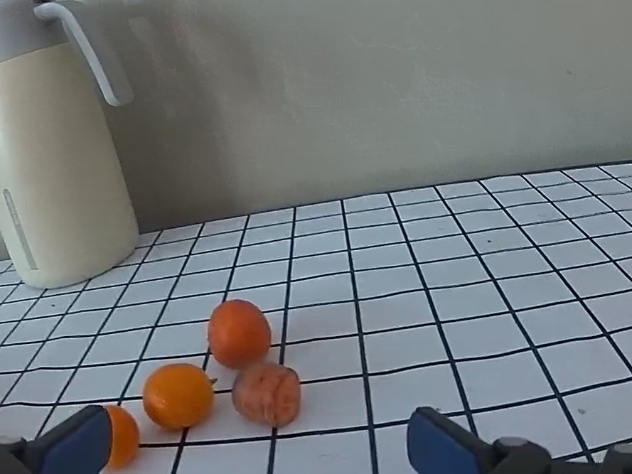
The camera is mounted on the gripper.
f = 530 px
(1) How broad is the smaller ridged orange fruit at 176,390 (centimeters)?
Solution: 3.6 centimeters.
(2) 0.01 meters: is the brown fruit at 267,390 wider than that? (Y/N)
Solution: Y.
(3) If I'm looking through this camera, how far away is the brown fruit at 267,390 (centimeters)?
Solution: 24.7 centimeters.
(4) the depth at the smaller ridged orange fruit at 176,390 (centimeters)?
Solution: 25.9 centimeters.
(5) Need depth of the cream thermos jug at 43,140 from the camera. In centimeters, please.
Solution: 42.0 centimeters.
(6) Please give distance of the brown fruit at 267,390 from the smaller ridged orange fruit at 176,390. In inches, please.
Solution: 1.8 inches.
